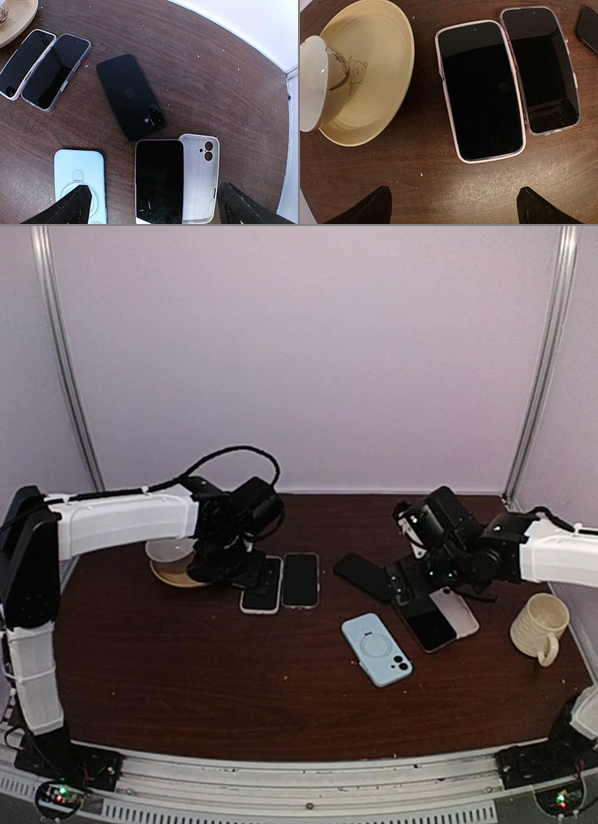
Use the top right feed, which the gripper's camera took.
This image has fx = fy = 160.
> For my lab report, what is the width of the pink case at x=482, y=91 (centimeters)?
7.7 cm wide.
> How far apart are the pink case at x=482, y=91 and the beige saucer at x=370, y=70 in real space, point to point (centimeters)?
roughly 14.3 cm
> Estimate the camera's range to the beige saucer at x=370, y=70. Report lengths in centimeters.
Estimated at 17.8 cm.
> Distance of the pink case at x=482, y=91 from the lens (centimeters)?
15.6 cm.
